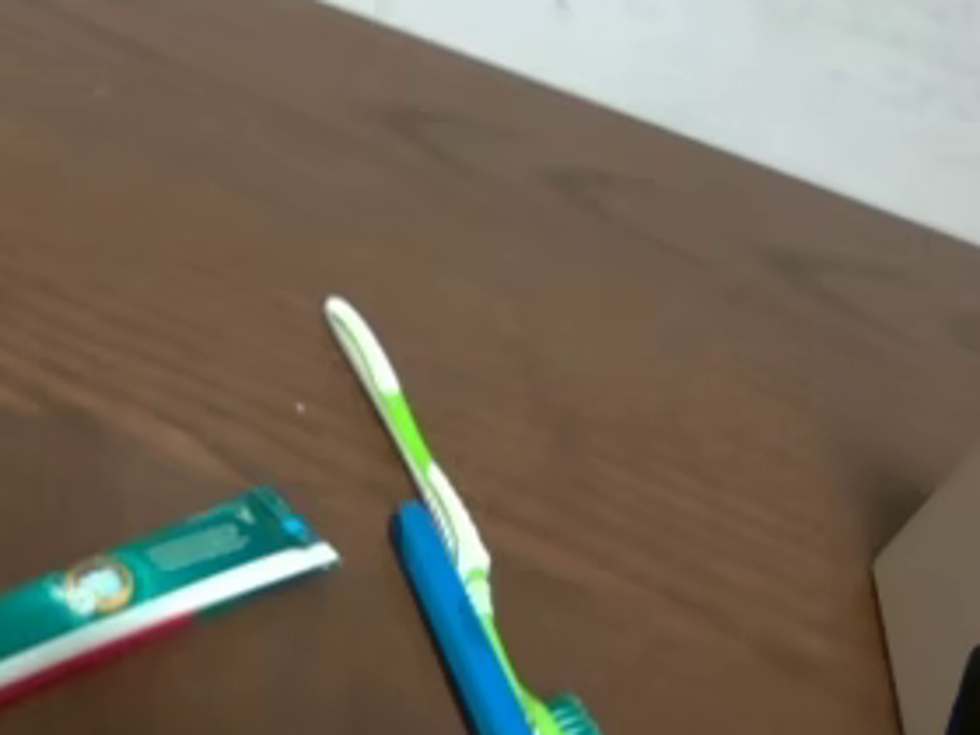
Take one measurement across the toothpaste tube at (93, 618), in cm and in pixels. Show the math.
True size ≈ 2.1 cm
Opposite edges: (72, 568), (109, 655)
Size in the image = √((109 − 72)² + (655 − 568)²) = 95 px
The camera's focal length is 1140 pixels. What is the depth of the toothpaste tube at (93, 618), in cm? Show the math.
Distance = focal length × true size / size in the image = 1140 × 2.1 / 95 = 25.2 cm
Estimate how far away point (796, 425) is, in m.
0.434
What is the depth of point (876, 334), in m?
0.509
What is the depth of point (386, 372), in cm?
36.4
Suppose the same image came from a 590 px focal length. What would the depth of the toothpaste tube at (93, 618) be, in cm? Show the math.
Distance = focal length × true size / size in the image = 590 × 2.1 / 95 = 13.0 cm
